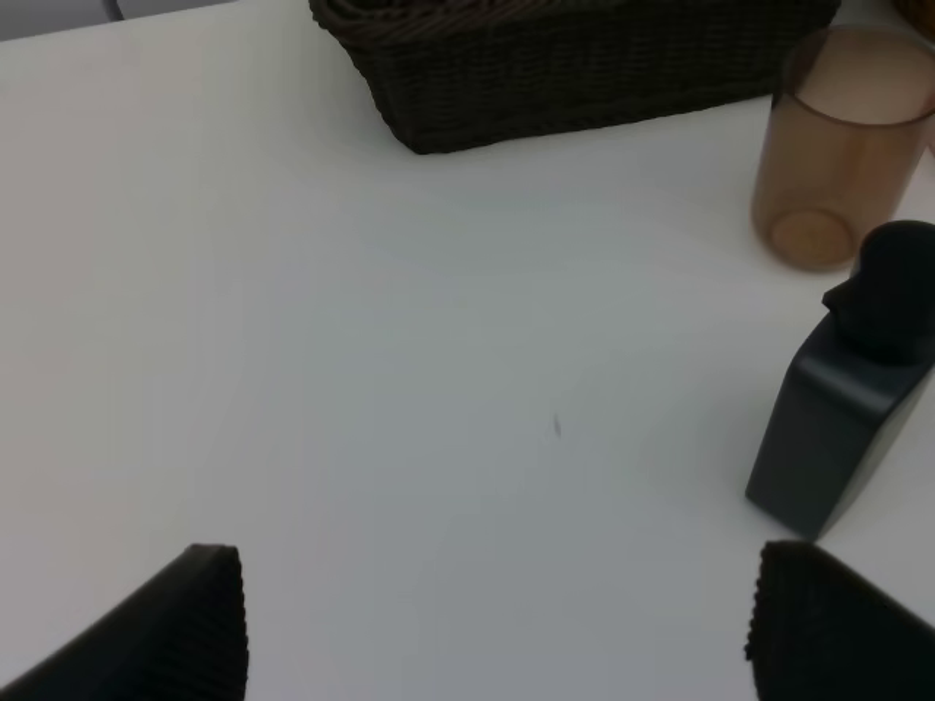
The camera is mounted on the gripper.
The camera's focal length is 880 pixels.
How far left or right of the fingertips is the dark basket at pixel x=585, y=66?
right 5.5 centimetres
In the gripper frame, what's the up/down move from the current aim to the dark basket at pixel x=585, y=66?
up 3.3 centimetres
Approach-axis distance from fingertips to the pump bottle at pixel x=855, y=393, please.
14.9 centimetres
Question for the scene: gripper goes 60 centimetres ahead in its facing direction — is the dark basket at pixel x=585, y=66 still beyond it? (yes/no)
no
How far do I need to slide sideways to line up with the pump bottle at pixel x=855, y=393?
right 11.6 centimetres
